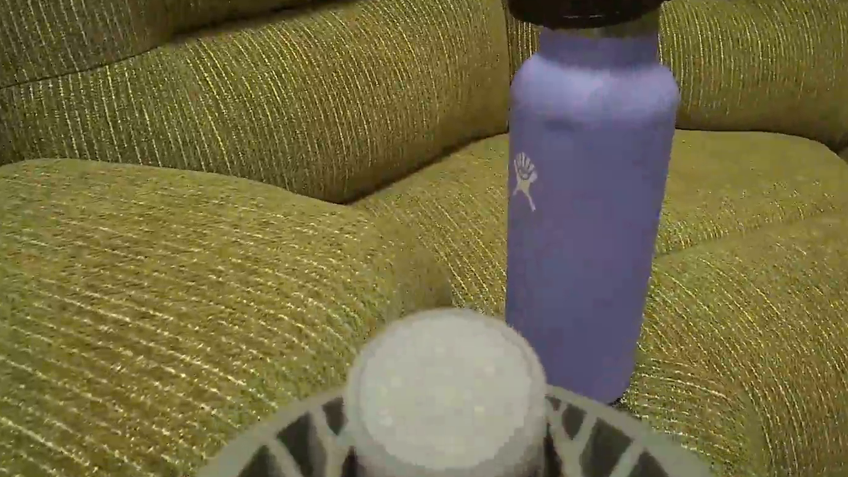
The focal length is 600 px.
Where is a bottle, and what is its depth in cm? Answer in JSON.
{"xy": [592, 105], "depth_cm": 23.3}
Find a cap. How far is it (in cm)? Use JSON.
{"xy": [445, 393], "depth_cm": 9.9}
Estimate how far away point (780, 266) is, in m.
0.543
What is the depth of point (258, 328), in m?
0.250
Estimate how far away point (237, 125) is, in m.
0.551
